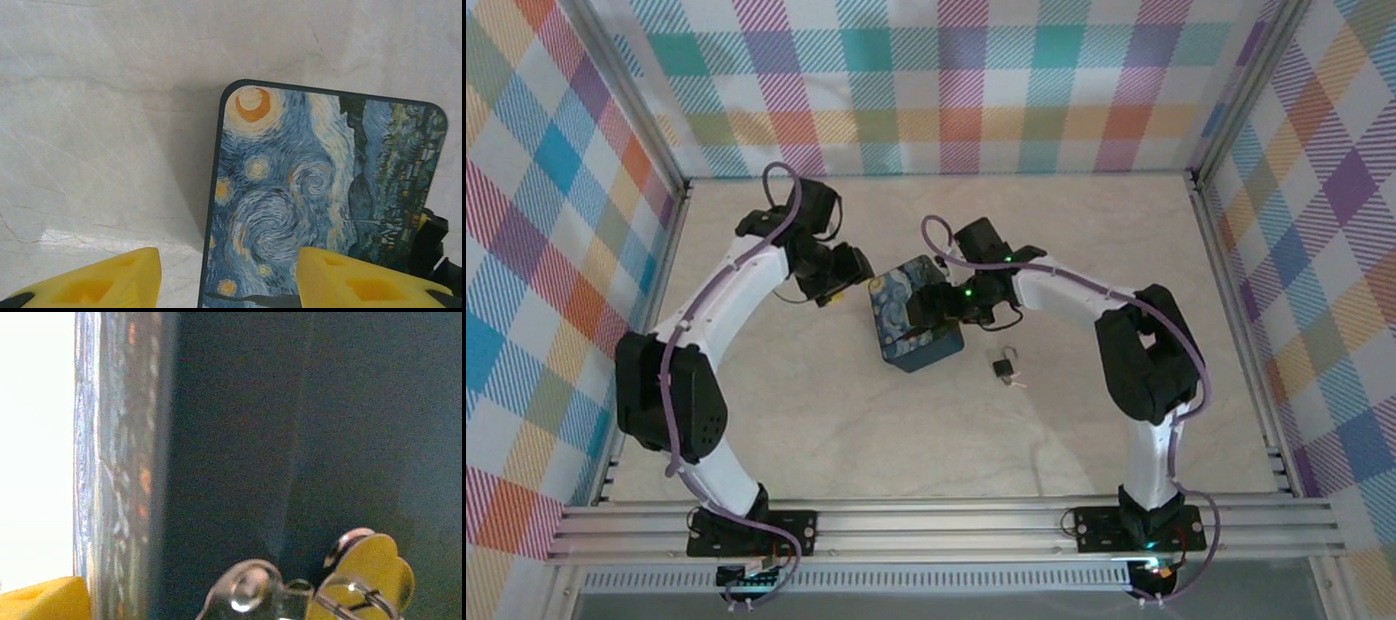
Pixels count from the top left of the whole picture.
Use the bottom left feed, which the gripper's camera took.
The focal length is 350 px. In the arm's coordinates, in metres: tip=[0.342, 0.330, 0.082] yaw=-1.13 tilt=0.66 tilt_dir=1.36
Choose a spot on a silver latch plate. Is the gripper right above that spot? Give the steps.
Silver latch plate: at (246, 610)
Where the gripper would land: (346, 531)
Error right in the picture ~ 0.016 m, after correcting for the viewing angle (in raw pixels, the point is left of the landing spot)
Error up in the picture ~ 0.012 m, after correcting for the viewing angle (in raw pixels, the point is below the landing spot)
Picture right, in the arm's axes = (cos(yaw), sin(yaw)) = (cos(-1.13), sin(-1.13)) = (0.427, -0.904)
Picture up, in the arm's axes = (-sin(yaw), cos(yaw)) = (0.904, 0.427)
Move = error right * picture right + error up * picture up = 0.016 * (0.427, -0.904) + 0.012 * (0.904, 0.427) = (0.018, -0.009) m
Goal = tip + move = (0.342, 0.330) + (0.018, -0.009) = (0.360, 0.321) m
Length of the move = sqrt(0.018**2 + (-0.009)**2) = 0.02012 m
Lined up (within 0.02 m)? 0.02012 >= 0.02, so no
